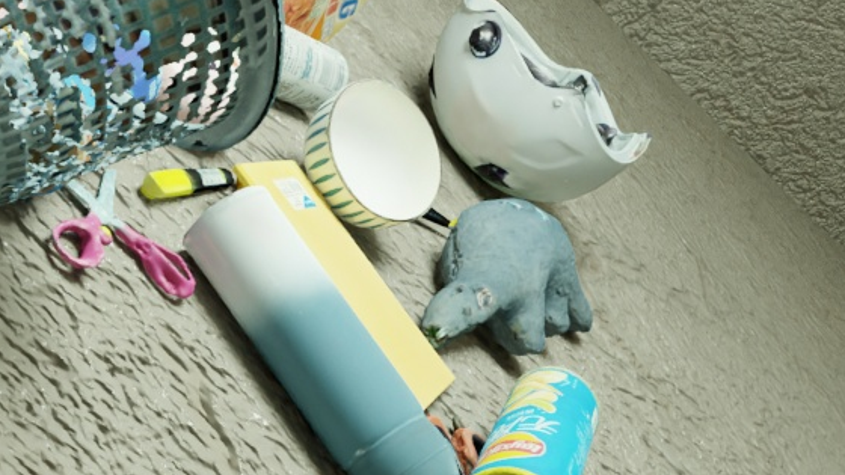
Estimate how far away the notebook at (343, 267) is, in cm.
97.6
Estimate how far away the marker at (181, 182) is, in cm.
92.7
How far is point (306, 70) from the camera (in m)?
1.107
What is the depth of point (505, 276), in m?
1.153
